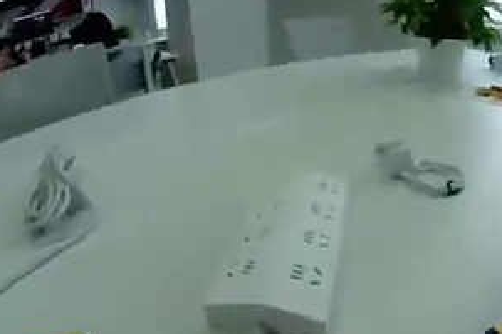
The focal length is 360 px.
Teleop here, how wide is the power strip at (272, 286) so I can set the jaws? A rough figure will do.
9 centimetres

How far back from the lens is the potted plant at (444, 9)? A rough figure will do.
81 centimetres

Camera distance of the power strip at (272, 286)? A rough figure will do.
24 centimetres

